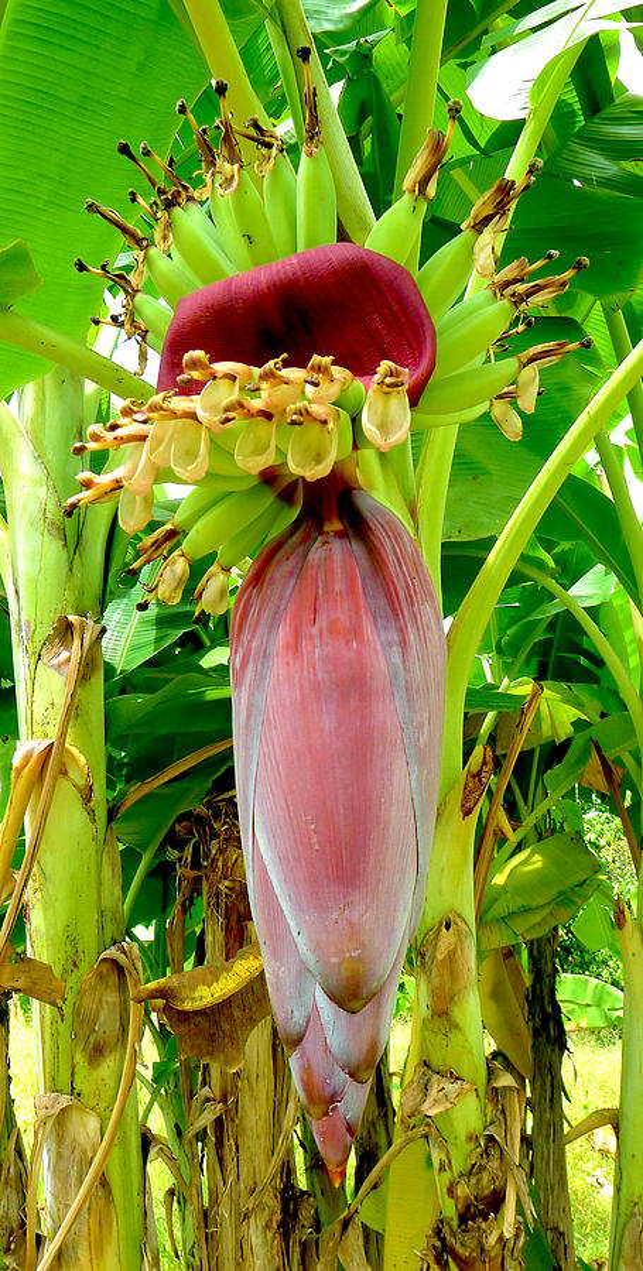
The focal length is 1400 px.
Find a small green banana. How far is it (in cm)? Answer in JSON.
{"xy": [314, 175], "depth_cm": 62.8}
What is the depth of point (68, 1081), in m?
0.90
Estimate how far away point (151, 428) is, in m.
0.54
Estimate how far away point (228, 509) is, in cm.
60.7
